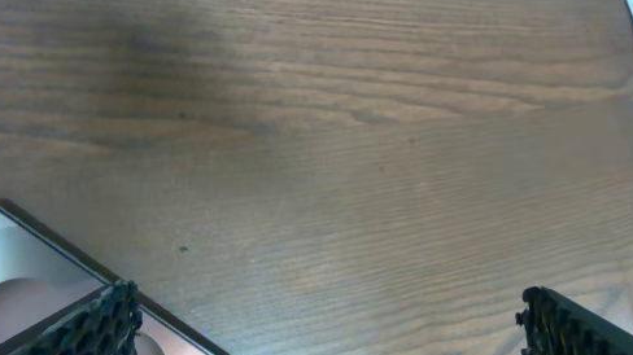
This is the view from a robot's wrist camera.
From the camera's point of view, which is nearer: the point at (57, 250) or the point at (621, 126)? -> The point at (57, 250).
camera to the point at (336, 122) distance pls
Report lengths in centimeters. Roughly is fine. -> 32 cm.
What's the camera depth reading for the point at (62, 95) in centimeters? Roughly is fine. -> 26 cm.
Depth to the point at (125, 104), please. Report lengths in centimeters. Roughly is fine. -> 27 cm.
